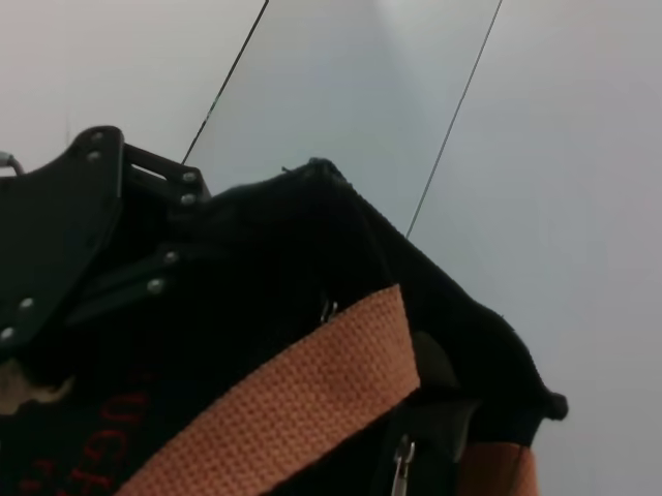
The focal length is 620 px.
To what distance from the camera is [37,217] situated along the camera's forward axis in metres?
0.181

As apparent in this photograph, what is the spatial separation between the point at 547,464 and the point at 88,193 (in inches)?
17.18

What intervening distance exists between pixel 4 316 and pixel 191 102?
0.716 meters

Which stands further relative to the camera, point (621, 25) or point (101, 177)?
point (621, 25)

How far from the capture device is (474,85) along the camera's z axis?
2.232 ft

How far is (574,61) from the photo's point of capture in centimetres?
64.6

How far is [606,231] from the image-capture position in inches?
22.08

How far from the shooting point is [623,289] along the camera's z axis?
0.535 m

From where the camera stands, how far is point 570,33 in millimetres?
662

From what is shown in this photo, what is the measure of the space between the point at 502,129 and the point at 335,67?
0.233 meters

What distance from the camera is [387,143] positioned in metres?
0.693

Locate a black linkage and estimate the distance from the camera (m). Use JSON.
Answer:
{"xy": [62, 239], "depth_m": 0.171}

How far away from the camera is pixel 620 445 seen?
0.486 metres

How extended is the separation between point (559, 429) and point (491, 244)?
0.177m

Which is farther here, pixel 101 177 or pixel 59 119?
pixel 59 119

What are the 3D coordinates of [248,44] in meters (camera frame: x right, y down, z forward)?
(-0.120, -0.274, 0.845)

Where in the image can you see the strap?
(290,413)

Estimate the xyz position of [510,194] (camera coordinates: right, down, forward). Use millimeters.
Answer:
(167, -53, 610)
